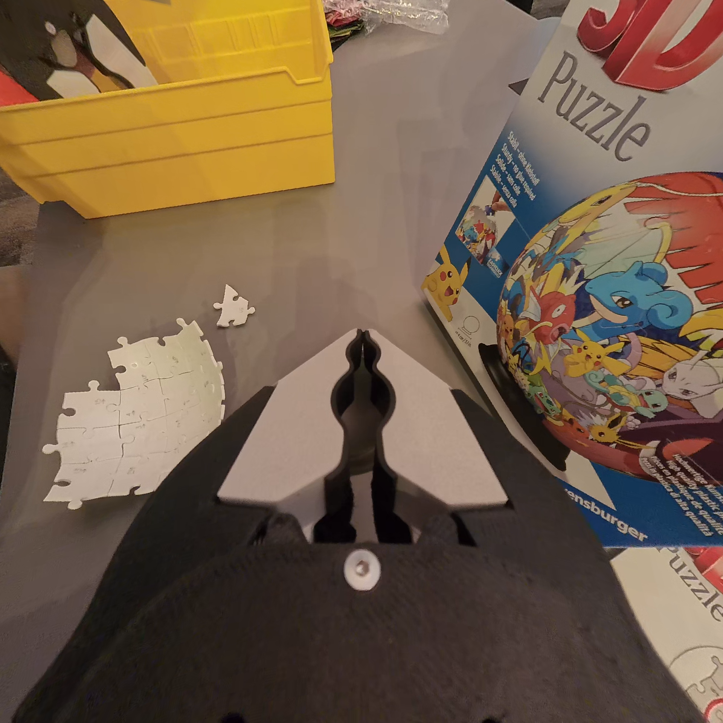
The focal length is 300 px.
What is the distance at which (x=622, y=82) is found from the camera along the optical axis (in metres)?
0.107

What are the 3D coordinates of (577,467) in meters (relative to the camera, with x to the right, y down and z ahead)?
(0.109, 0.054, 0.153)

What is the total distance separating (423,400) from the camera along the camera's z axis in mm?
91

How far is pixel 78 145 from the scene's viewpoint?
0.818ft

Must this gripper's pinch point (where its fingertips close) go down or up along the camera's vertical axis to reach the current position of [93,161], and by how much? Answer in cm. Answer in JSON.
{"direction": "up", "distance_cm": 15.9}

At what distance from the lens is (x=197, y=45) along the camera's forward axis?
0.350 m

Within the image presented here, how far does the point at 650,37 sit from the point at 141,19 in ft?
1.583

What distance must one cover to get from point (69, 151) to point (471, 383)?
37.7 cm

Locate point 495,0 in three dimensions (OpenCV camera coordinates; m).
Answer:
(0.226, -0.610, 0.513)

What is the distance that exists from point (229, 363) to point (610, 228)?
0.240 metres

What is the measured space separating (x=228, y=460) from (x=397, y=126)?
0.429m

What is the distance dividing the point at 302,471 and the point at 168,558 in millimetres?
28

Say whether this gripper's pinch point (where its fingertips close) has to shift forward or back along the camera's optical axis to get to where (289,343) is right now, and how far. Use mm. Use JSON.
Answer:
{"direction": "forward", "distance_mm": 90}

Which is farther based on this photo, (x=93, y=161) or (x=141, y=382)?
(x=93, y=161)

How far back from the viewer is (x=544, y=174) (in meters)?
0.138

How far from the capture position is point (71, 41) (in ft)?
0.840

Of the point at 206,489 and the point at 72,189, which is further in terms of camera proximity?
the point at 72,189

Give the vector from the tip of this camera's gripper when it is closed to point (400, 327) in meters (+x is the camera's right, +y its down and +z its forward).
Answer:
(0.030, -0.013, 0.091)

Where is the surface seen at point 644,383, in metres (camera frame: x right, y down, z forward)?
(0.113, 0.009, 0.121)

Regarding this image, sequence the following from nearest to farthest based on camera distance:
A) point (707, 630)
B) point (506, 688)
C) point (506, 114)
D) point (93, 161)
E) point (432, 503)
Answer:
point (506, 688)
point (432, 503)
point (707, 630)
point (93, 161)
point (506, 114)

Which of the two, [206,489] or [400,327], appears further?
[400,327]

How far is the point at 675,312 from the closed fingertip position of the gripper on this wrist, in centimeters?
12.0

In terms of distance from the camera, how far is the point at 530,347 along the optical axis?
163 millimetres

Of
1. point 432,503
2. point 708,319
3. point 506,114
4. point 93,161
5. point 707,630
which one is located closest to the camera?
point 432,503

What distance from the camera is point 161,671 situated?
3.9cm

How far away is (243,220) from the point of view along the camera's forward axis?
1.007 feet

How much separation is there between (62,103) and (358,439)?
1.066ft
